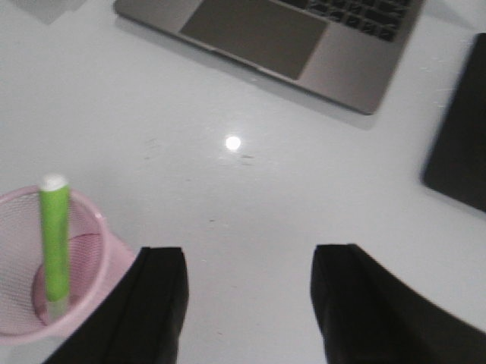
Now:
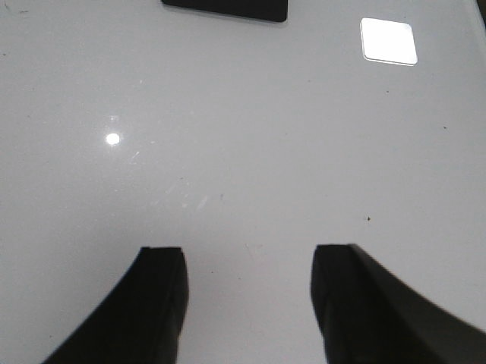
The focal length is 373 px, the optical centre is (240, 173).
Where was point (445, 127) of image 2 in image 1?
out of view
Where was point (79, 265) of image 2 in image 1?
out of view
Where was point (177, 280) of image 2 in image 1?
on the gripper
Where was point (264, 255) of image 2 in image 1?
out of view
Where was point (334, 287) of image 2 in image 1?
on the gripper
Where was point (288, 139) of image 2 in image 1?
out of view
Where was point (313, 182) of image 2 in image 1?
out of view
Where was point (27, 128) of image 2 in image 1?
[221, 352]
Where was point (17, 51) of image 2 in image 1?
[229, 217]
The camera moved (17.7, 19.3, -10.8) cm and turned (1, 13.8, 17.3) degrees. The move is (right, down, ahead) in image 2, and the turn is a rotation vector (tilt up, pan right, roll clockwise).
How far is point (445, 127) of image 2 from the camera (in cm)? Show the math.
Same point in image 1: out of view, so can't triangulate
Depth ≈ 44.6 cm
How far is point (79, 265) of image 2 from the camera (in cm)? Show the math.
Same point in image 1: out of view, so can't triangulate
Depth ≈ 33.0 cm
